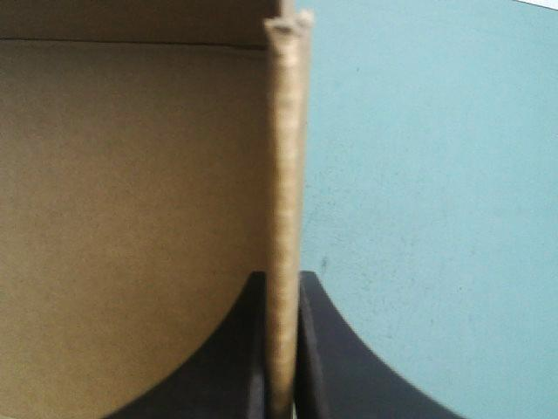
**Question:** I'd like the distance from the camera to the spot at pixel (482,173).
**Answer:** 44.8 centimeters

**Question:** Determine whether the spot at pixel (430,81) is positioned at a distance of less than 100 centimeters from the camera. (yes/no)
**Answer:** yes

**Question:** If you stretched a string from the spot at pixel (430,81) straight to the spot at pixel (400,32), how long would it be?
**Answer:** 6.7 centimeters

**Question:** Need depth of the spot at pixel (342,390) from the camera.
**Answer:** 6.7 centimeters

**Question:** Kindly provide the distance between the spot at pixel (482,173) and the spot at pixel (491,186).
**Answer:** 1.6 centimeters

